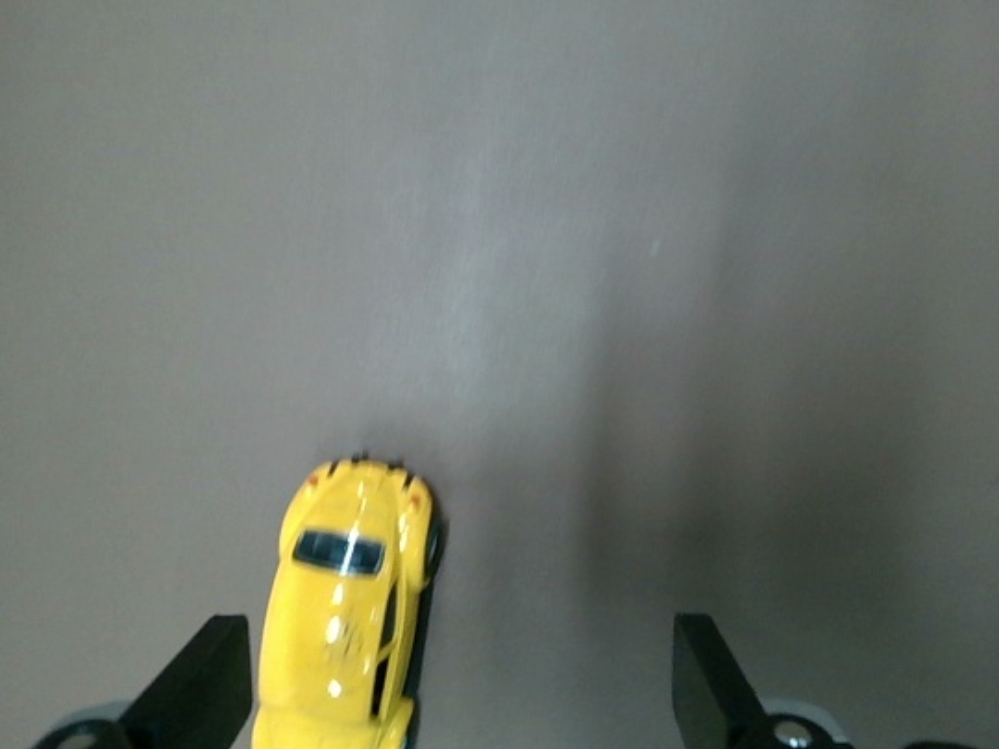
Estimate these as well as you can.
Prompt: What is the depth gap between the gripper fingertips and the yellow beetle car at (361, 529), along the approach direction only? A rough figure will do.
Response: about 5 cm

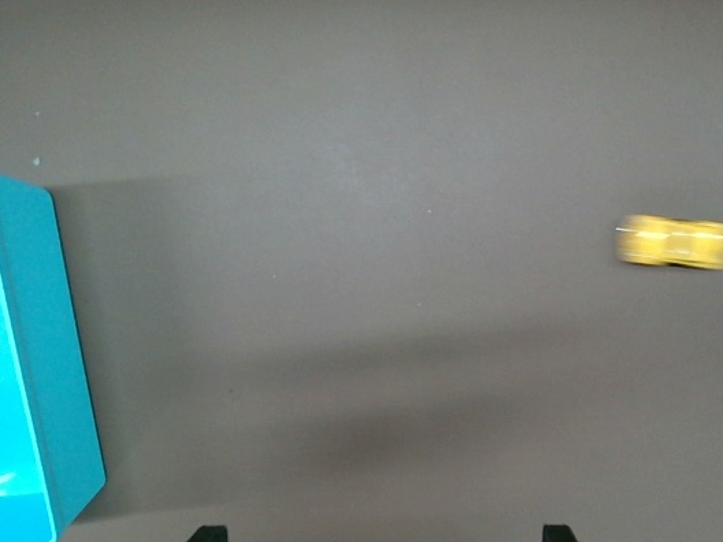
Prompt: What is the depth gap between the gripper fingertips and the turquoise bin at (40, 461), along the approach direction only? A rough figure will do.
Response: about 27 cm

